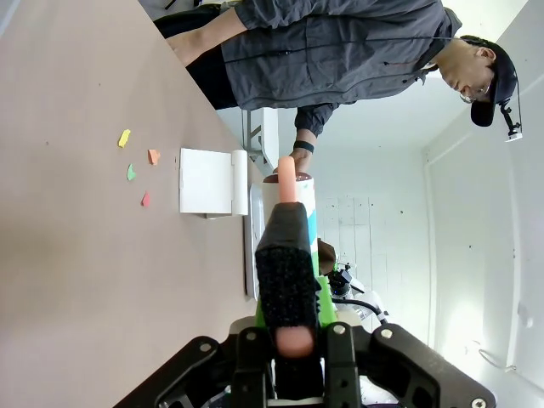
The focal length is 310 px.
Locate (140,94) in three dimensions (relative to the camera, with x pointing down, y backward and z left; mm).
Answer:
(-156, -334, 170)

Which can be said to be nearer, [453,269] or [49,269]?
[49,269]

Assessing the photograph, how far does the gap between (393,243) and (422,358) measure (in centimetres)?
414.9

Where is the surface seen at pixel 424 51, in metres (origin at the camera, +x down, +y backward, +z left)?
(-0.439, -0.651, -0.381)

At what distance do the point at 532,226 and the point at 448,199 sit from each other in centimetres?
152.4

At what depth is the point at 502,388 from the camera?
6.029 ft

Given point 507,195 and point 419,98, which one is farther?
point 419,98

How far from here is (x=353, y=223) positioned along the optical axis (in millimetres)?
4099

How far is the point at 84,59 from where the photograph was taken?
22.2 cm

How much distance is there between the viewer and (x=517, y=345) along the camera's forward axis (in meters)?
1.789

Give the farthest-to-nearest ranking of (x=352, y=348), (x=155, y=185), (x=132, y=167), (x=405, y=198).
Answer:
(x=405, y=198) > (x=155, y=185) > (x=132, y=167) > (x=352, y=348)

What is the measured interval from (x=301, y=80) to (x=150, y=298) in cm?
62.6

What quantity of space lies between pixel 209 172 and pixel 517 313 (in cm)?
260.7

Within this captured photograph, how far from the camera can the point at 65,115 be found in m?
0.210

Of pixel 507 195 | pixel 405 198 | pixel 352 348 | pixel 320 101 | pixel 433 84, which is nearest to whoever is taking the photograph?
pixel 352 348

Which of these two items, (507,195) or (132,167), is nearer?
(132,167)

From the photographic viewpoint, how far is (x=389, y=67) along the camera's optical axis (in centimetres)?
70.3

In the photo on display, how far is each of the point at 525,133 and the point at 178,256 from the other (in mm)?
2552

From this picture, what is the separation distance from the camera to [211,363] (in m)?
0.098

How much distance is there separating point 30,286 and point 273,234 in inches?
7.81

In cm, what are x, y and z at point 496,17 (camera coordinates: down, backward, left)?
(-154.5, -152.0, -166.7)

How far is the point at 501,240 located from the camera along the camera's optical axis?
2.170 meters

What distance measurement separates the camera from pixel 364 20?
0.603m
